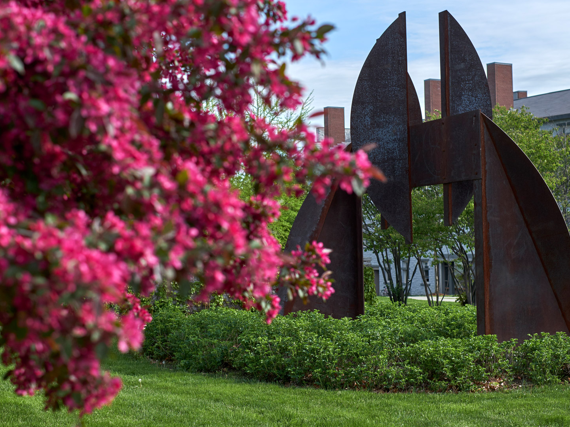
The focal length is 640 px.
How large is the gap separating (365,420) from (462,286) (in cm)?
2125

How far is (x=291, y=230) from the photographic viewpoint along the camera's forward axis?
10319 mm

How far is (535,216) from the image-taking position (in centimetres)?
864

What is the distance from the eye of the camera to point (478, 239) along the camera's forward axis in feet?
27.3

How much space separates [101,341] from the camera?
1.67 m

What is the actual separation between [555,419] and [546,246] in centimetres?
307

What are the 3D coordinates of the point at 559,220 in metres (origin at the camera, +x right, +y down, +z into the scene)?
(3.65, 0.10, 8.56)

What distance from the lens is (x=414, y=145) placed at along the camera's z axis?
9.62 meters

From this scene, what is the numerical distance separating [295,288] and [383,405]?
4.35 metres

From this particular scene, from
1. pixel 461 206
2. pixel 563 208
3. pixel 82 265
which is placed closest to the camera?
pixel 82 265

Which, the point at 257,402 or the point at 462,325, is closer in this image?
the point at 257,402

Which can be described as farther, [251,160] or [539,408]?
[539,408]

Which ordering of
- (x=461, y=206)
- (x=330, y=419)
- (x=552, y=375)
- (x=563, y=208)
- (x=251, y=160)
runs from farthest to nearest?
(x=563, y=208) > (x=461, y=206) > (x=552, y=375) > (x=330, y=419) > (x=251, y=160)

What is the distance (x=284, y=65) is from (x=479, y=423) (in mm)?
4927

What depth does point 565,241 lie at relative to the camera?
859 centimetres

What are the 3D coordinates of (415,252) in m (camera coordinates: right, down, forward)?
(4.46, 1.32, 21.89)

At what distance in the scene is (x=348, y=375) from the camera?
7.62 metres

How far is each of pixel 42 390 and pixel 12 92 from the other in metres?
5.73

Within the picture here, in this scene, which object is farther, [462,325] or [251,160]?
[462,325]

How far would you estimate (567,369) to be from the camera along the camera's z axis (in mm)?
8141

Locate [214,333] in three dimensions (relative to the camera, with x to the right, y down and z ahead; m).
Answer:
(-1.06, 1.80, 9.50)

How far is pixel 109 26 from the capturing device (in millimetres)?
1917

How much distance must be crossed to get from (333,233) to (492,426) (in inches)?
185
